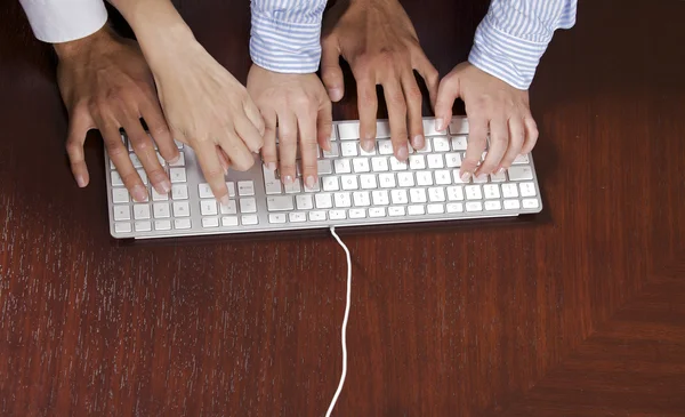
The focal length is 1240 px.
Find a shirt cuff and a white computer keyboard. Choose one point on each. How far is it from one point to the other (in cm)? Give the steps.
Shirt cuff: at (506, 55), depth ≈ 130.3 cm
White computer keyboard: at (335, 192), depth ≈ 123.3 cm
Gap across the image ≈ 23.0 cm
Depth gap = 130.3 - 123.3 = 7.0 cm
Straight-line distance = √(gap across the image² + depth gap²) = √(23.0² + 7.0²) = 24.0 cm
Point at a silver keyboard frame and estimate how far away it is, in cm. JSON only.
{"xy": [293, 226], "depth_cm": 122.1}
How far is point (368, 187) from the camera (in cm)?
123.9
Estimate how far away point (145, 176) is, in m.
1.216
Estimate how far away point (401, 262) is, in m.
1.229
